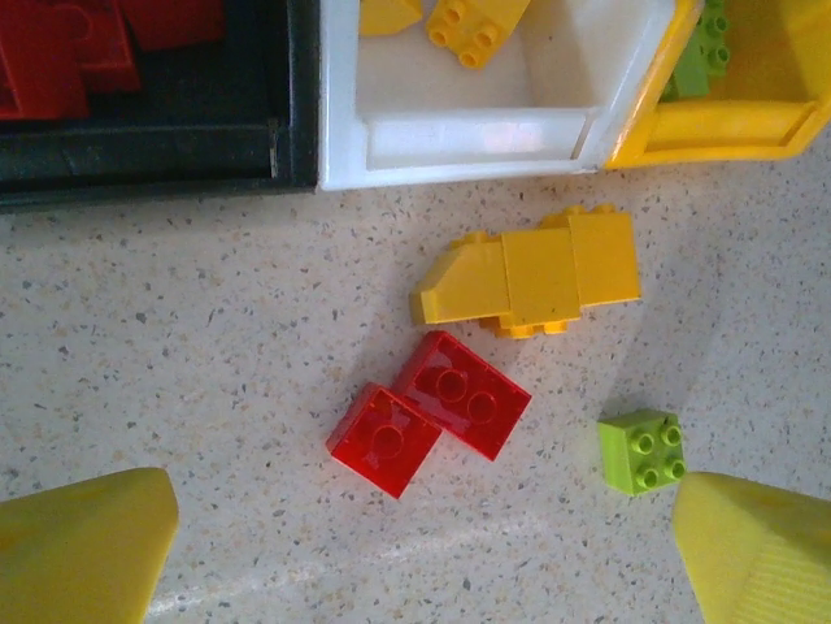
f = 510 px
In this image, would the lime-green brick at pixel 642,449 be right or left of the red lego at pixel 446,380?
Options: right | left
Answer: right
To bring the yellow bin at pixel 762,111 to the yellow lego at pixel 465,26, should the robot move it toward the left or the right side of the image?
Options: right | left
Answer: left
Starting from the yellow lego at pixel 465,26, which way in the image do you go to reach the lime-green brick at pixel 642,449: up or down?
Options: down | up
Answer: down
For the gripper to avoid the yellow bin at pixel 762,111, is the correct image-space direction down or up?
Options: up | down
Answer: down
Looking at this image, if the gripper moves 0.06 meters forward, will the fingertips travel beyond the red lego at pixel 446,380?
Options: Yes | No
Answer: No
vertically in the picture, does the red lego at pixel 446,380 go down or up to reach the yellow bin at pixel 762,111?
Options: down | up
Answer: up
